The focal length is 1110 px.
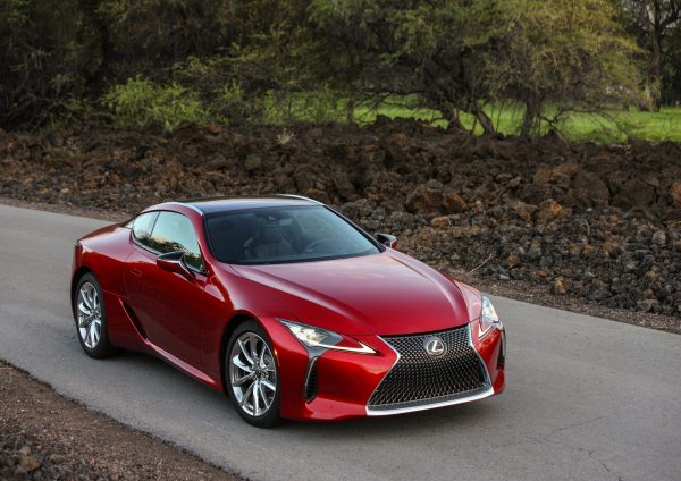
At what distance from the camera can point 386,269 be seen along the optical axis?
789 centimetres

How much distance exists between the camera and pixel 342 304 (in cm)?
705

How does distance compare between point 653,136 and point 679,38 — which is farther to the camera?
point 679,38

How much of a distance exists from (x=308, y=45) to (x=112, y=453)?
26.0 metres

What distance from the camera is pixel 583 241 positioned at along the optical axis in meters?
14.3

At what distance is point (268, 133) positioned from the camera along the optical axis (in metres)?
29.2

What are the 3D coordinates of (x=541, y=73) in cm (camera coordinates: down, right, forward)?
(-400, 482, 2656)

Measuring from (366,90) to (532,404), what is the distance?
78.1 feet

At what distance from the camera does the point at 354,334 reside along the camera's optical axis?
6.82m

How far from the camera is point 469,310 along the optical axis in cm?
740

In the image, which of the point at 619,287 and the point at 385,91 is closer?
the point at 619,287

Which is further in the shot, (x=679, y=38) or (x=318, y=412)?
(x=679, y=38)

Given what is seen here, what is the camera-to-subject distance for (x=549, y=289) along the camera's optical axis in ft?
42.4

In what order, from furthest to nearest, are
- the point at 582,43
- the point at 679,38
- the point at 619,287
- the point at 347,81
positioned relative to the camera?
the point at 679,38, the point at 347,81, the point at 582,43, the point at 619,287

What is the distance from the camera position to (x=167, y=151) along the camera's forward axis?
26234mm

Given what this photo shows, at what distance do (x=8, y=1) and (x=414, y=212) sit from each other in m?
20.9

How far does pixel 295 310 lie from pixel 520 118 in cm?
2213

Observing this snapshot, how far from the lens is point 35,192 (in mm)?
23547

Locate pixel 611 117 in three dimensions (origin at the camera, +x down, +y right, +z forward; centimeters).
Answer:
(-305, 671, 2753)

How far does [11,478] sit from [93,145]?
77.3ft

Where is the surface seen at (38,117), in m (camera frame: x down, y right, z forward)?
(-3.98, -9.78, 35.94)

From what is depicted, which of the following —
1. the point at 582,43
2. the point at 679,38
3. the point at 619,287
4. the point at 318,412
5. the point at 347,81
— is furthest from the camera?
the point at 679,38

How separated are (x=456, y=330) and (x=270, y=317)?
1195mm
